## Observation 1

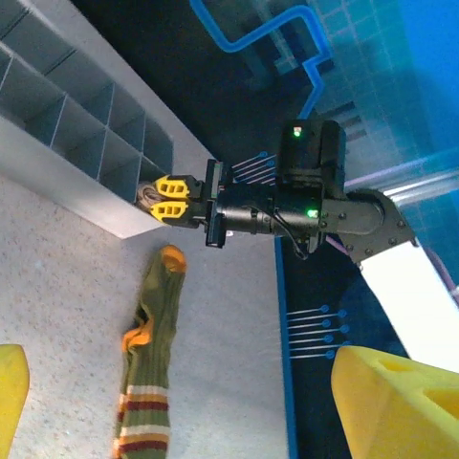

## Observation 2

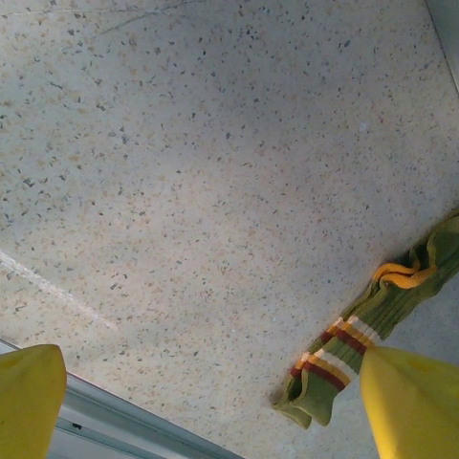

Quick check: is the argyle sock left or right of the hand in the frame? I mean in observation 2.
right
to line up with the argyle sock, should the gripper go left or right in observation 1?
left
